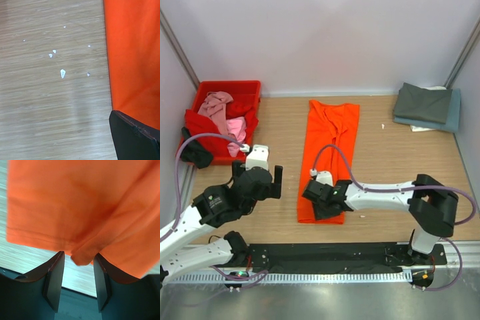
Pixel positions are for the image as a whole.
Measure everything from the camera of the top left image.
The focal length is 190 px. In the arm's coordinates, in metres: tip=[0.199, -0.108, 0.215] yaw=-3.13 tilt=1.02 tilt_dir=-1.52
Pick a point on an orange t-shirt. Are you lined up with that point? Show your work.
Orange t-shirt: pixel (146, 46)
Going straight down, the gripper lands at: (62, 117)
Error right in the image: about 0.152 m
Error up in the image: about 0.126 m
Image right, in the arm's axes = (cos(yaw), sin(yaw)) = (cos(-3.13), sin(-3.13)) = (-1.000, -0.012)
Image up, in the arm's axes = (-sin(yaw), cos(yaw)) = (0.012, -1.000)
Move = error right * image right + error up * image up = 0.152 * (-1.000, -0.012) + 0.126 * (0.012, -1.000) = (-0.150, -0.128) m
Target = tip + move = (0.199, -0.108) + (-0.150, -0.128) = (0.049, -0.236) m
Distance to move = sqrt((-0.150)^2 + (-0.128)^2) = 0.197 m
Lined up (within 0.02 m)? 0.197 >= 0.02, so no
